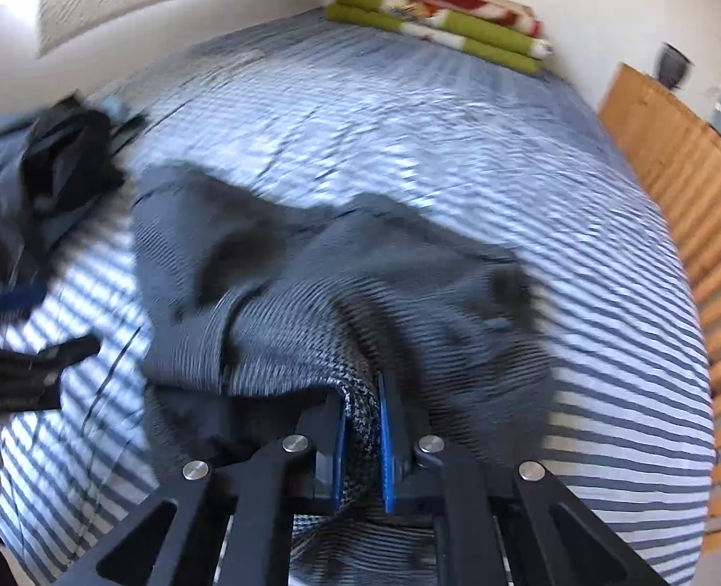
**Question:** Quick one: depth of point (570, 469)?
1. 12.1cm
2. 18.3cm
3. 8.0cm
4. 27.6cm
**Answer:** 2

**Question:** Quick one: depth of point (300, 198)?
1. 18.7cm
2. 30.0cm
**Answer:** 2

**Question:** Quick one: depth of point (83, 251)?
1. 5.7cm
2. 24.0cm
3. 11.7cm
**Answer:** 2

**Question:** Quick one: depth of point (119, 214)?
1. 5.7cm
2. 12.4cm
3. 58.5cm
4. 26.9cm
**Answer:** 4

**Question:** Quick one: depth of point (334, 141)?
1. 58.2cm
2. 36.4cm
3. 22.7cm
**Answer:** 2

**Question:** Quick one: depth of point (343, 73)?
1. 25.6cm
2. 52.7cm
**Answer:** 2

